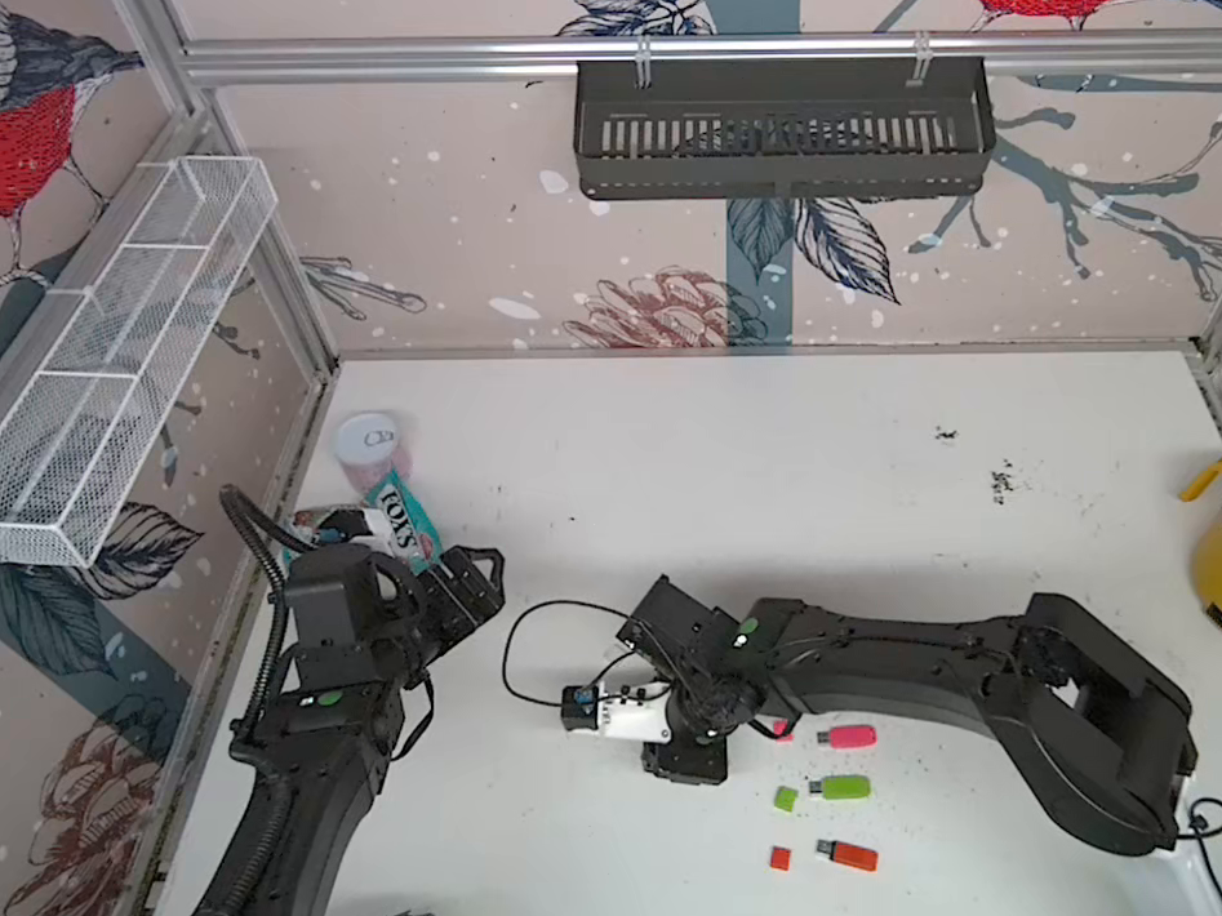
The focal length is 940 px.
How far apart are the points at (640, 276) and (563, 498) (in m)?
0.305
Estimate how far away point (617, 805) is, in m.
0.872
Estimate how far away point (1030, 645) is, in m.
0.556
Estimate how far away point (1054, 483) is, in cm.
110.2
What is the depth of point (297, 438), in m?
1.211
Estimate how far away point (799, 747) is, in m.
0.896
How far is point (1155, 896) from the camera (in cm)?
58.6
